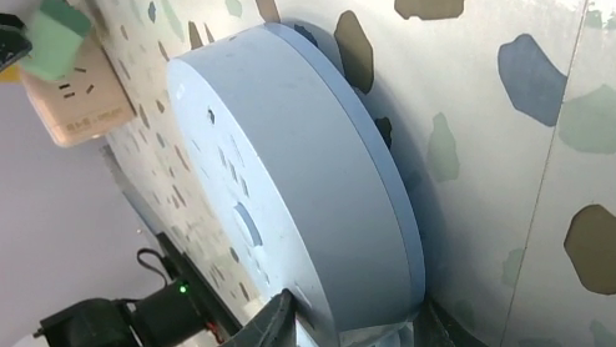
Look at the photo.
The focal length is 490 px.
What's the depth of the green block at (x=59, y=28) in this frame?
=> 11.8 in.
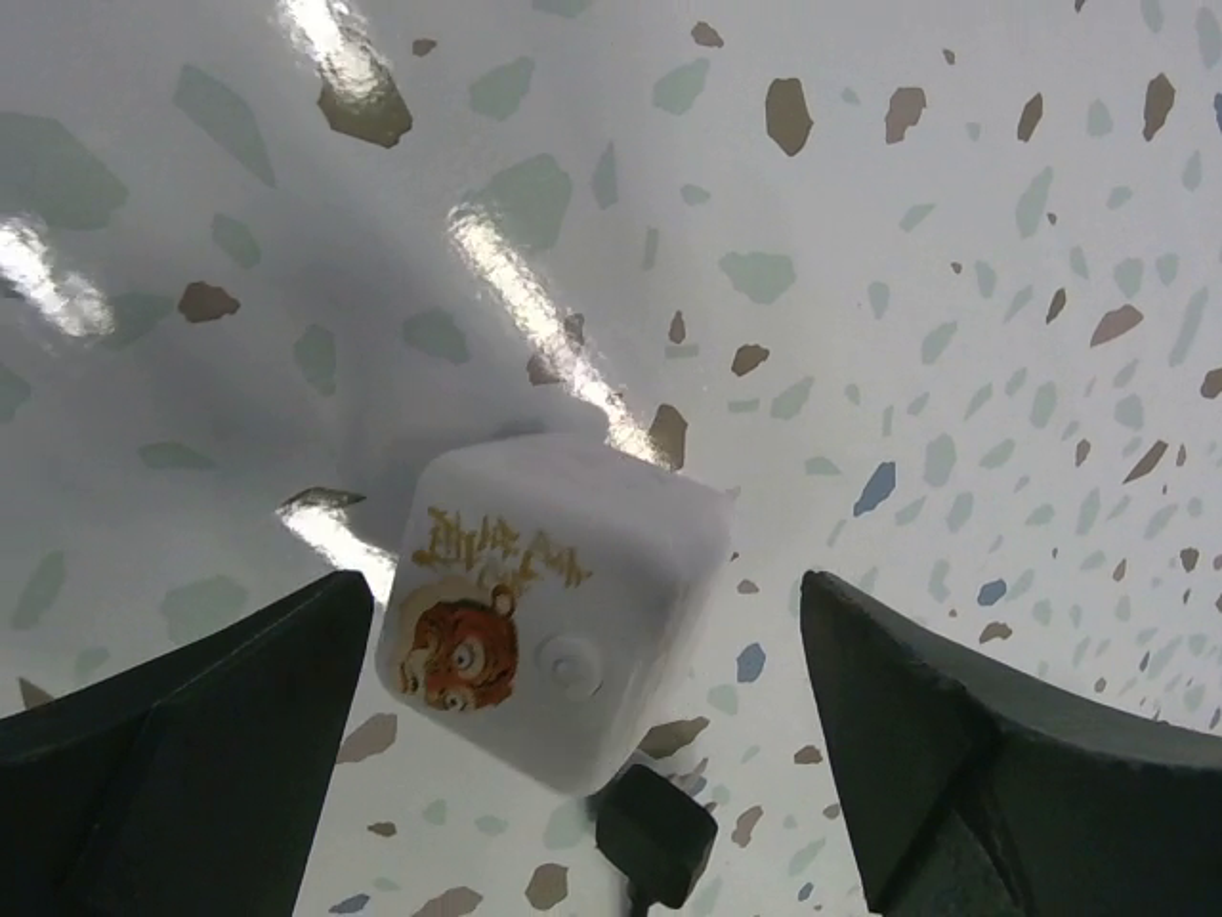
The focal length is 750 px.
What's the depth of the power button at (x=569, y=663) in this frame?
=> 5.3 in.
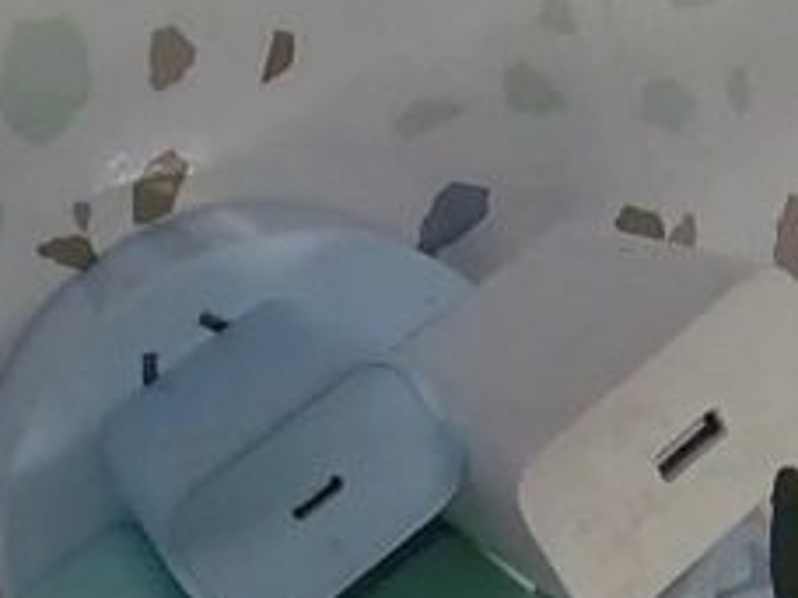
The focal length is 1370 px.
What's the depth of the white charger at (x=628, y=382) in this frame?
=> 7.5 in.
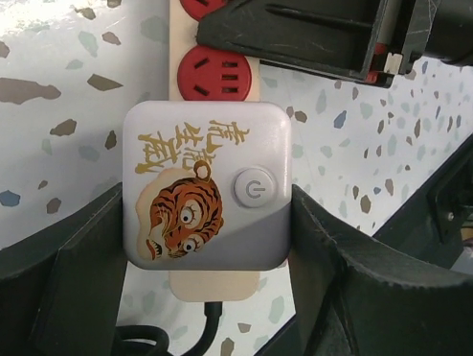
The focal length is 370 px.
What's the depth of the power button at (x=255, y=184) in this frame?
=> 4.7 in.
